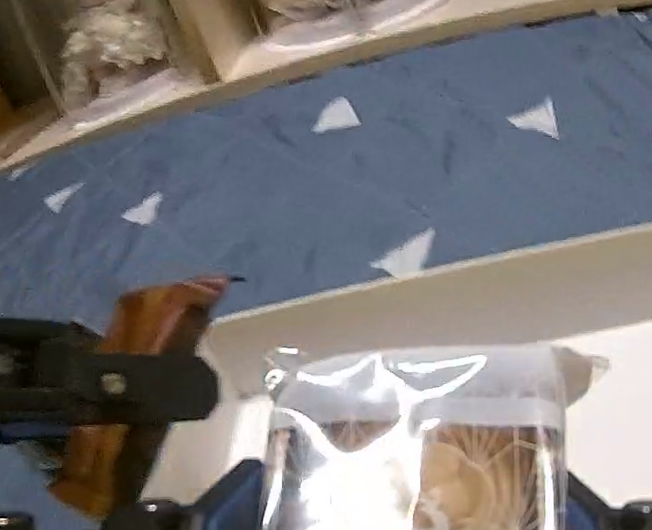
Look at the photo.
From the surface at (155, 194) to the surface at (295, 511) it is 42.9 cm.
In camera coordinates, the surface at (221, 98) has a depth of 61.9 cm.
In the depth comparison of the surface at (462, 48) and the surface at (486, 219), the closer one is the surface at (486, 219).
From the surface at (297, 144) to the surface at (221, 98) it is 15.8 cm.
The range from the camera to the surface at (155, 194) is 51.5 cm.
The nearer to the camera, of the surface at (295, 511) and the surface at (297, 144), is the surface at (295, 511).
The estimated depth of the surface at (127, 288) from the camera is 43.9 cm.
